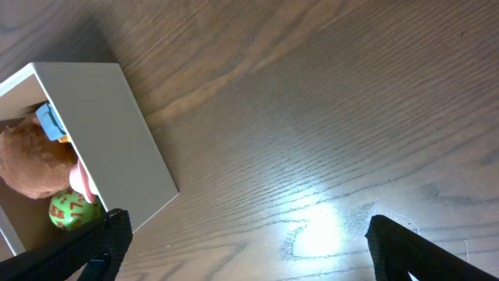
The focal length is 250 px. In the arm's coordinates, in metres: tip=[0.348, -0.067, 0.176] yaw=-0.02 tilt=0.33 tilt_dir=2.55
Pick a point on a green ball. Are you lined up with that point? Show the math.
Green ball: pixel (72, 211)
Going straight down, the gripper lands at: (297, 129)
Gap right in the image ≈ -0.278 m
Gap up in the image ≈ -0.116 m
Image right, in the arm's axes = (cos(yaw), sin(yaw)) = (cos(-0.02), sin(-0.02)) = (1.000, -0.020)
Image up, in the arm's axes = (-sin(yaw), cos(yaw)) = (0.020, 1.000)
Move = gap right × image right + gap up × image up = -0.278 × (1.000, -0.020) + (-0.116) × (0.020, 1.000) = (-0.280, -0.110) m
Goal = tip + move = (0.348, -0.067) + (-0.280, -0.110) = (0.068, -0.177) m
Distance to move = √((-0.280)² + (-0.110)²) = 0.301 m
Lined up (within 0.02 m)? 0.301 ≥ 0.02, so no
